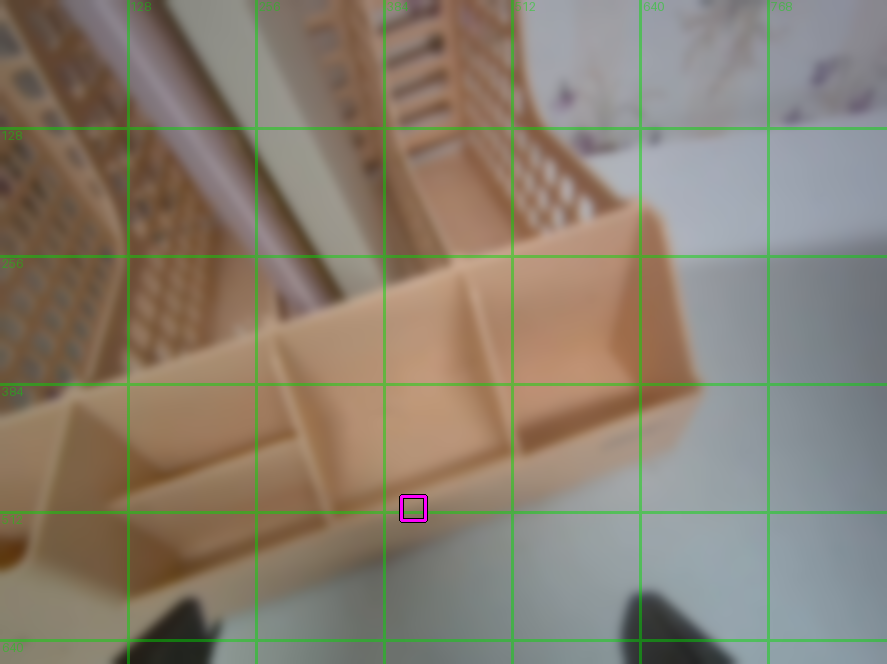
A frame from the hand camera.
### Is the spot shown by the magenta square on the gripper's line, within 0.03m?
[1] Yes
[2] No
2

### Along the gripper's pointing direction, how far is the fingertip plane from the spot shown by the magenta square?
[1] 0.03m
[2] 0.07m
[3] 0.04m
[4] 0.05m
2

